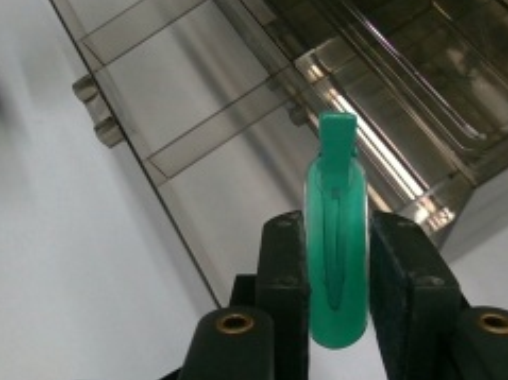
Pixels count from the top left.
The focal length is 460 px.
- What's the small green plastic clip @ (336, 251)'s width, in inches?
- 0.5 inches, roughly.
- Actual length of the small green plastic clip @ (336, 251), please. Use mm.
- My estimate is 48 millimetres.
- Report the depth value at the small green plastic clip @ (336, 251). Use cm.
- 9.5 centimetres or so.
